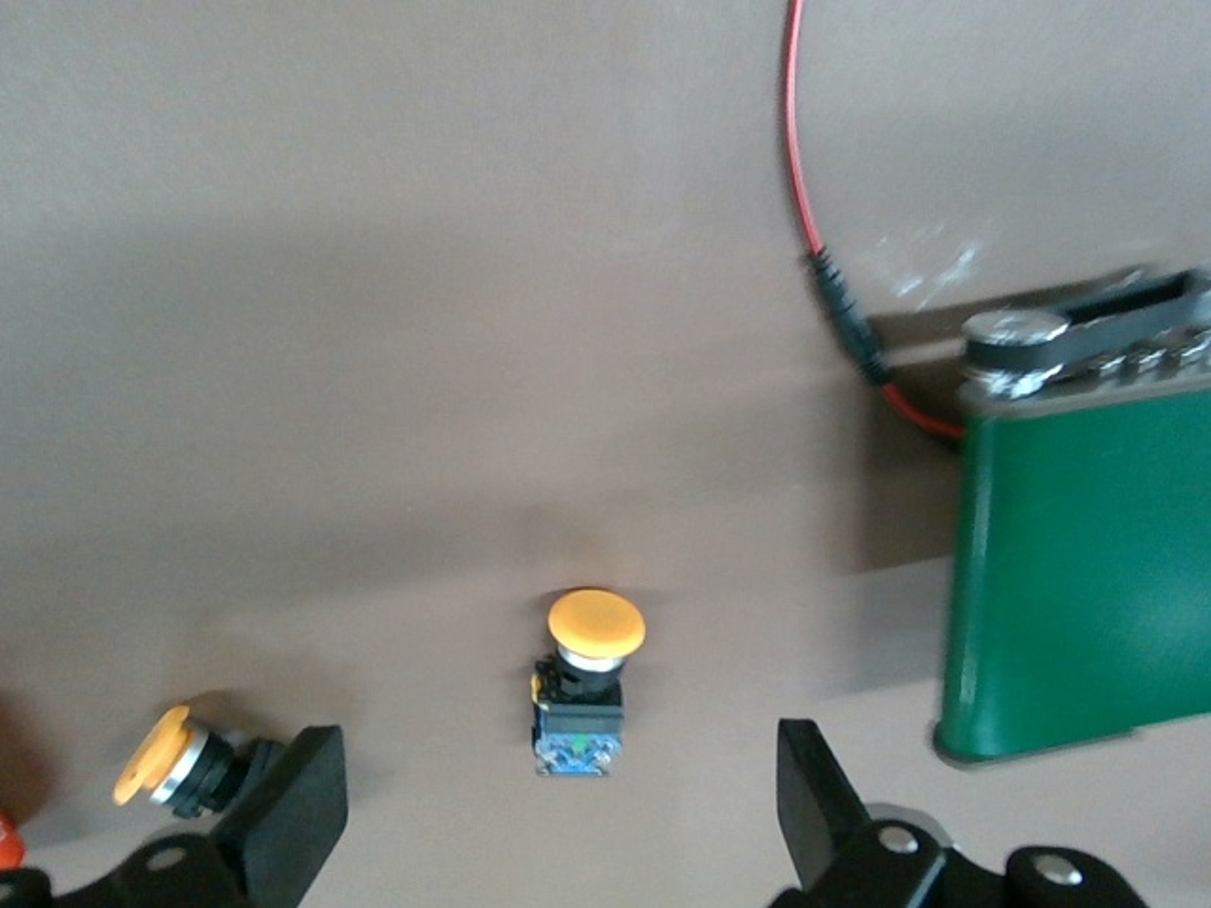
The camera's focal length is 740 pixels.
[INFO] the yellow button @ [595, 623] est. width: 38 millimeters.
